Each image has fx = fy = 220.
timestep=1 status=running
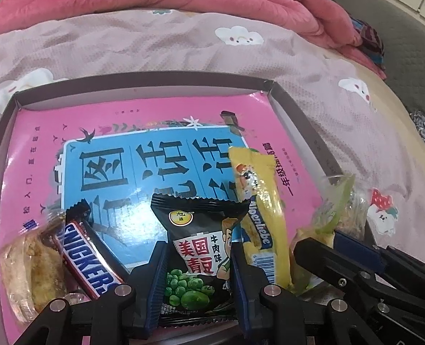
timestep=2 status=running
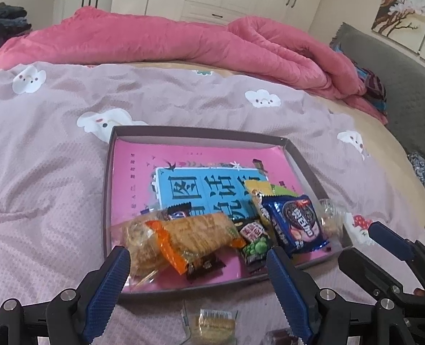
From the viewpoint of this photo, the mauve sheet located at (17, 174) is twenty centimetres away.
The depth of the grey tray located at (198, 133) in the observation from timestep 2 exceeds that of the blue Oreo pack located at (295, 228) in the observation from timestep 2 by thirteen centimetres.
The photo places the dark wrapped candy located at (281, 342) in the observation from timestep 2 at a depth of sixteen centimetres.
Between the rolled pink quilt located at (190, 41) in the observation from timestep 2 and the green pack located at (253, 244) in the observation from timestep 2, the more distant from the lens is the rolled pink quilt.
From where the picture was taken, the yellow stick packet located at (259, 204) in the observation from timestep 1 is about fourteen centimetres away.
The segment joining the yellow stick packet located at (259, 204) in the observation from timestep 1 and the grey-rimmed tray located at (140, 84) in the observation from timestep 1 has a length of seventeen centimetres.
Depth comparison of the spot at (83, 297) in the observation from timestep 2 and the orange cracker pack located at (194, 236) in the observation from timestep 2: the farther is the orange cracker pack located at (194, 236) in the observation from timestep 2.
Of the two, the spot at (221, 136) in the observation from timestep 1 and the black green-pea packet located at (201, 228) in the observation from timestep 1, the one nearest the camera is the black green-pea packet located at (201, 228) in the observation from timestep 1.
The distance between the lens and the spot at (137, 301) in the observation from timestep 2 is sixteen centimetres.
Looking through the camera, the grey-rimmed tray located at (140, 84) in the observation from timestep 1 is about twenty-one centimetres away.
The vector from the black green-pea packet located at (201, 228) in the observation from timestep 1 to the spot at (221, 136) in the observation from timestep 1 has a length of thirteen centimetres.
